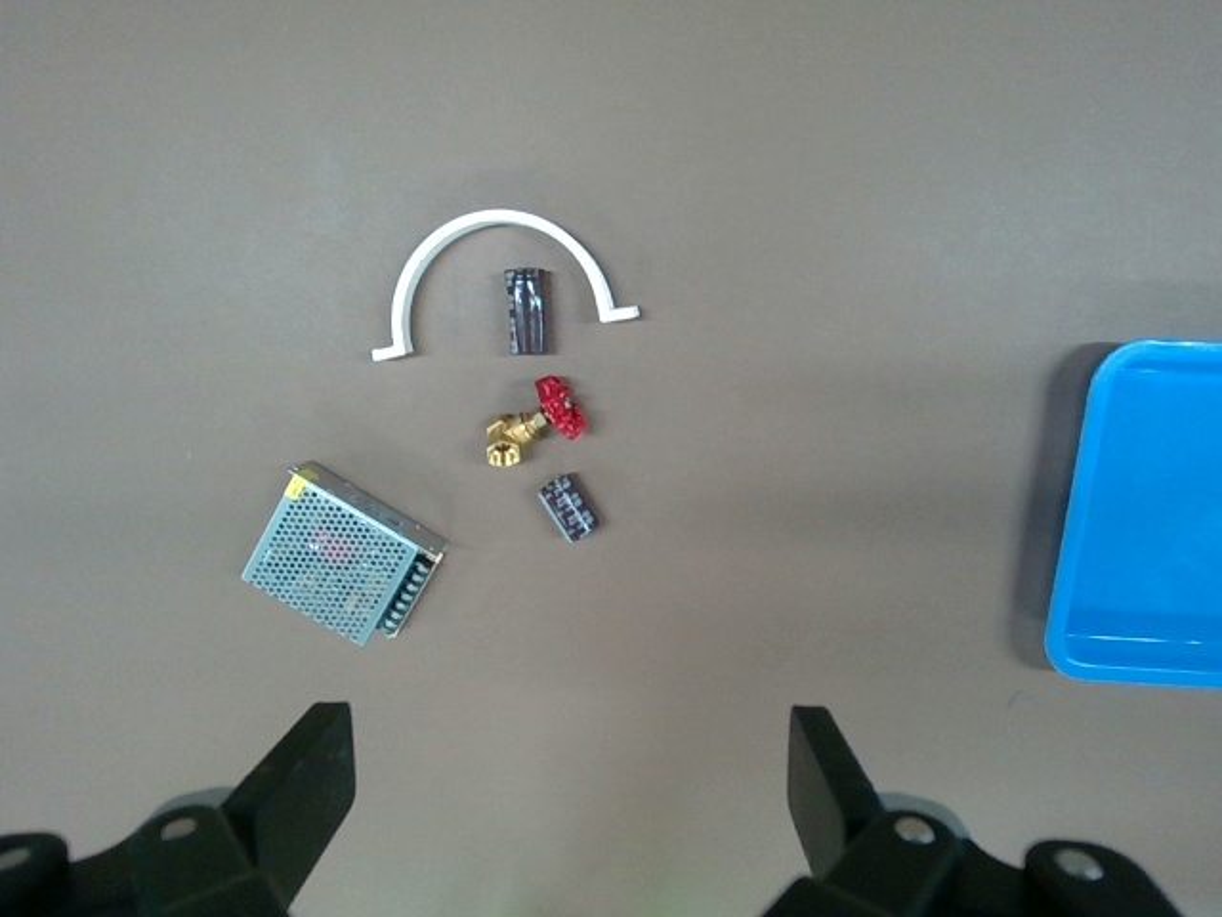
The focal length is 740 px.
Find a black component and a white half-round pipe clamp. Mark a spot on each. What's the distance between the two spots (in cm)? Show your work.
Black component: pixel (524, 281), depth ≈ 53.5 cm
White half-round pipe clamp: pixel (478, 220), depth ≈ 53.0 cm
Offset in the image plane ≈ 5.4 cm
Depth offset = 53.5 − 53.0 = 0.5 cm
Distance = √(offset in the image plane² + depth offset²) = √(5.4² + 0.5²) = 5.4 cm
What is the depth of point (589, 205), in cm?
54.4
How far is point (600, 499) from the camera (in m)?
0.59
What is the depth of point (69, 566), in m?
0.62
